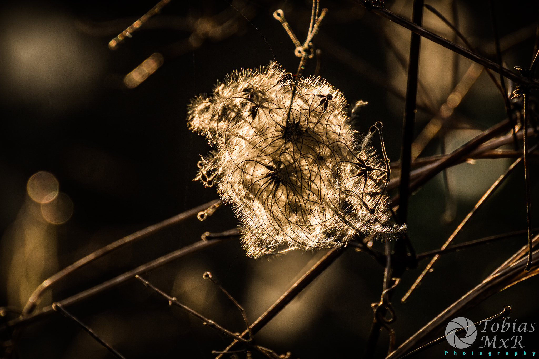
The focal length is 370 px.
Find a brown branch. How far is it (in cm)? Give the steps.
Location: (108, 249)
Opposite edges: (22, 313), (218, 200)
Size in the image = sqrt((218 - 22)**2 + (313 - 200)**2) = 226 px
True size ~ 9.5 cm
Depth = focal length * true size / size in the image = 370 * 9.5 / 226 = 15.6 cm
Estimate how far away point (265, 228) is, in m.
0.11
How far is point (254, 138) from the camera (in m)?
0.10
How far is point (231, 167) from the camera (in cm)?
10.6
